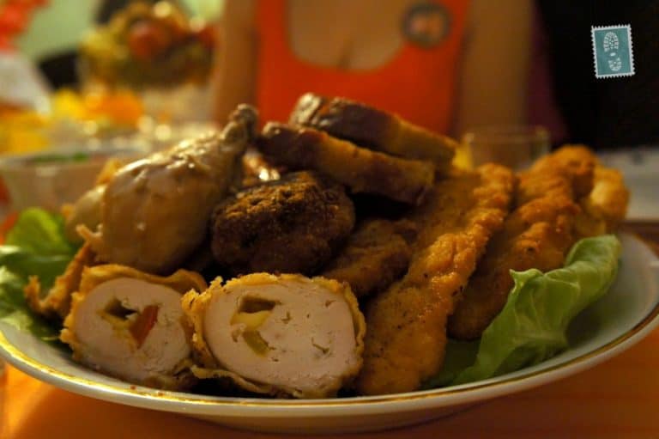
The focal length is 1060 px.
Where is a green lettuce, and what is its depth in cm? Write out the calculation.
Location: (542, 310)
Edges: (450, 382), (618, 241)
Size in pixels = √((618 − 450)² + (382 − 241)²) = 219 px
Physical size ≈ 9.0 cm
Distance from the camera = focal length × physical size / size in pixels = 1060 × 9.0 / 219 = 43.6 cm
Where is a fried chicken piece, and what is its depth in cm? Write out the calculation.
Location: (432, 281)
Edges: (375, 393), (492, 164)
Size in pixels = √((492 − 375)² + (393 − 164)²) = 257 px
Physical size ≈ 10.7 cm
Distance from the camera = focal length × physical size / size in pixels = 1060 × 10.7 / 257 = 44.1 cm
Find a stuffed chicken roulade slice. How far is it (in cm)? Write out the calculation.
Location: (277, 333)
Edges: (190, 321), (363, 344)
Size in pixels = √((363 − 190)² + (344 − 321)²) = 175 px
Physical size ≈ 6.8 cm
Distance from the camera = focal length × physical size / size in pixels = 1060 × 6.8 / 175 = 41.2 cm
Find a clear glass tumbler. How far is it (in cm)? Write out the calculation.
Location: (506, 144)
Edges: (463, 145), (549, 144)
Size in pixels = √((549 − 463)² + (145 − 144)²) = 86 px
Physical size ≈ 6.0 cm
Distance from the camera = focal length × physical size / size in pixels = 1060 × 6.0 / 86 = 74.0 cm
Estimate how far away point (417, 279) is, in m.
0.443
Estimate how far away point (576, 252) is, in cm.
48.5
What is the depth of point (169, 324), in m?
0.446
